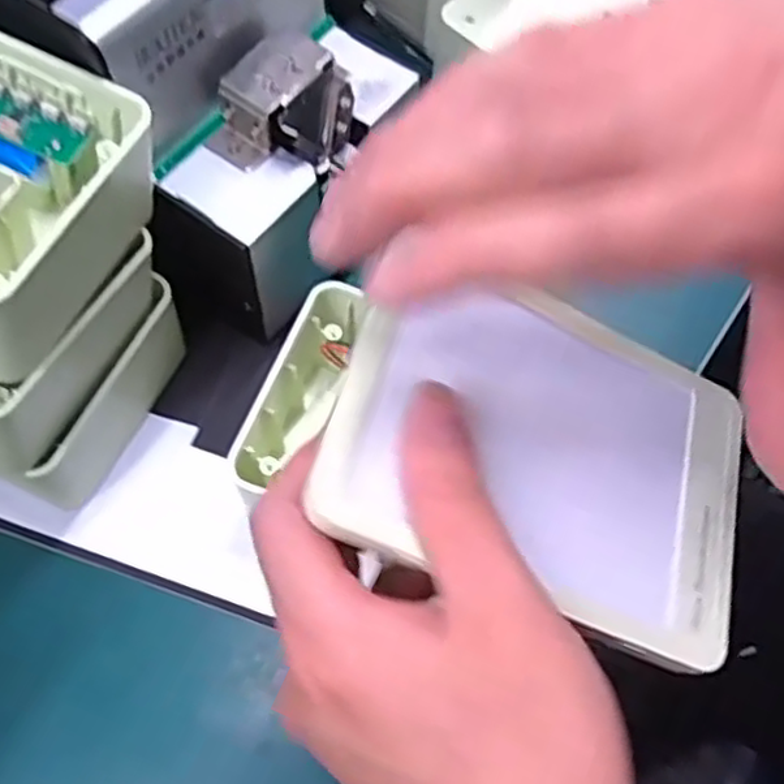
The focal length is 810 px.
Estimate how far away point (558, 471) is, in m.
0.239
